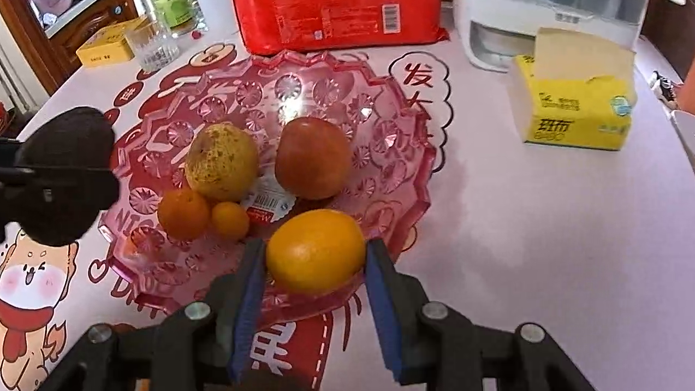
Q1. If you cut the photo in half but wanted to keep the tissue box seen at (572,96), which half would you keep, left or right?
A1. Right.

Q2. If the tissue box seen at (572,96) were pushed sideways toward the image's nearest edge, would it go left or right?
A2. Right.

